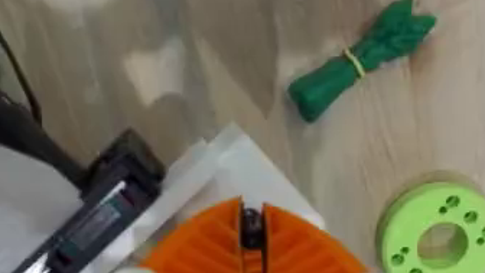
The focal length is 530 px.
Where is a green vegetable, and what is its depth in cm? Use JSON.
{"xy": [361, 51], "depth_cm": 34.2}
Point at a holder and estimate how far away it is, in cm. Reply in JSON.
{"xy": [87, 241], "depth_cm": 18.8}
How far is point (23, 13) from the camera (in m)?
0.339
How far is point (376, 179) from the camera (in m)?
0.392
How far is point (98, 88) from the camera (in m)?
0.358
